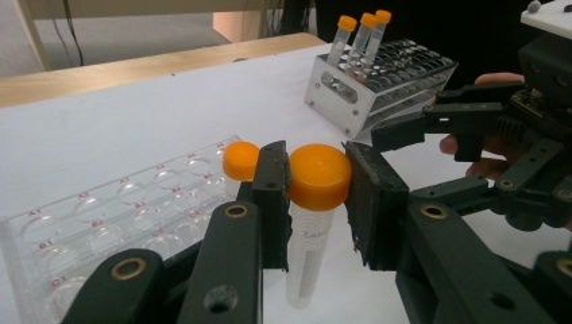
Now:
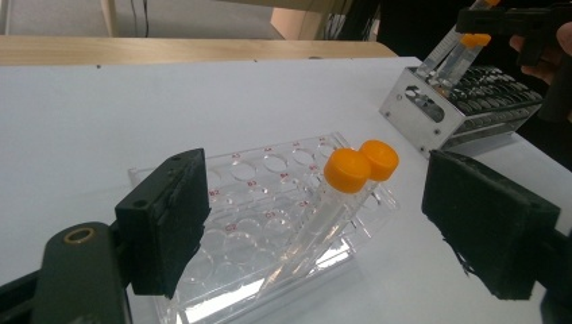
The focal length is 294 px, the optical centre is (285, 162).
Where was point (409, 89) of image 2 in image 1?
[324, 76]
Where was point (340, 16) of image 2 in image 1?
[279, 11]
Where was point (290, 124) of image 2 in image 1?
[212, 132]
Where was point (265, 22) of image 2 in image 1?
[207, 28]
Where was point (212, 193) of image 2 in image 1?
[95, 224]
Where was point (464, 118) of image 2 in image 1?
[375, 95]
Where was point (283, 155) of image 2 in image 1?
[178, 170]
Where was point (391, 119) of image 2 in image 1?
[316, 107]
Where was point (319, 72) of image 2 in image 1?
[241, 74]
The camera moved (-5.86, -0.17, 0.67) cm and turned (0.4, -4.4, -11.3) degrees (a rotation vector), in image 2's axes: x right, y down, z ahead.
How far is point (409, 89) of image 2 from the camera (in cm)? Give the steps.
In image 1: (324, 76)
Lens distortion: small
Corrected for the turn = (324, 76) rotated by (-0.4, 4.4, 11.3) degrees = (363, 89)
Shift in x = 363 - 409 = -46 px
Pixels from centre = 363 - 285 = 78 px
Depth = (focal length × move right - pixels from centre × move ahead) / shift = (294 × (-5.86) - 78 × 0.67) / (-46) = (-1722.84 - 52.26) / (-46) = -1775.1 / (-46) = 38.6 cm
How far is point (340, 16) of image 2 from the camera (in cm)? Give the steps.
In image 1: (279, 11)
Lens distortion: small
Corrected for the turn = (279, 11) rotated by (-0.4, 4.4, 11.3) degrees = (331, 17)
Shift in x = 331 - 340 = -9 px, too small to triangulate
Depth by eye ≈ 176.7 cm
